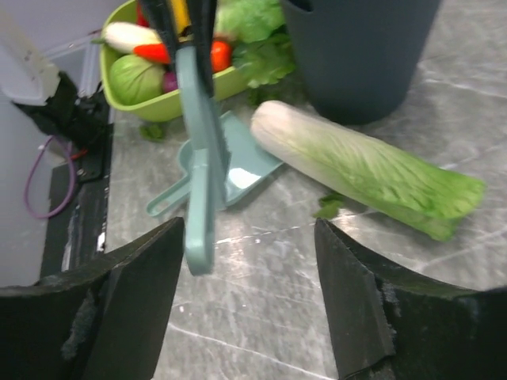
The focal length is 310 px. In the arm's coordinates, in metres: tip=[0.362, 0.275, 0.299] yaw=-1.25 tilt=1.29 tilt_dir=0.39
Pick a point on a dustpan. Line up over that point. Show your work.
Dustpan: pixel (219, 170)
Going straight down, the gripper lands at: (307, 287)
Offset right in the picture ≈ -0.028 m
Offset up in the picture ≈ 0.047 m
Picture right, in the arm's axes = (cos(yaw), sin(yaw)) = (cos(-1.25), sin(-1.25)) = (0.315, -0.949)
Picture up, in the arm's axes = (-sin(yaw), cos(yaw)) = (0.949, 0.315)
Move = offset right · picture right + offset up · picture up = -0.028 · (0.315, -0.949) + 0.047 · (0.949, 0.315) = (0.036, 0.041) m
New position = tip + move = (0.362, 0.275) + (0.036, 0.041) = (0.398, 0.316) m
Length of the move = √(0.036² + 0.041²) = 0.055 m
Lined up before moving (within 0.02 m)? 0.055 ≥ 0.02, so no
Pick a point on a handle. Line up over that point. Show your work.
Handle: pixel (168, 201)
Going straight down, the gripper lands at: (307, 287)
Offset right in the picture ≈ -0.218 m
Offset up in the picture ≈ 0.138 m
Picture right, in the arm's axes = (cos(yaw), sin(yaw)) = (cos(-1.25), sin(-1.25)) = (0.315, -0.949)
Picture up, in the arm's axes = (-sin(yaw), cos(yaw)) = (0.949, 0.315)
Move = offset right · picture right + offset up · picture up = -0.218 · (0.315, -0.949) + 0.138 · (0.949, 0.315) = (0.062, 0.250) m
New position = tip + move = (0.362, 0.275) + (0.062, 0.250) = (0.424, 0.525) m
Length of the move = √(0.062² + 0.250²) = 0.258 m
Lined up before moving (within 0.02 m)? 0.258 ≥ 0.02, so no
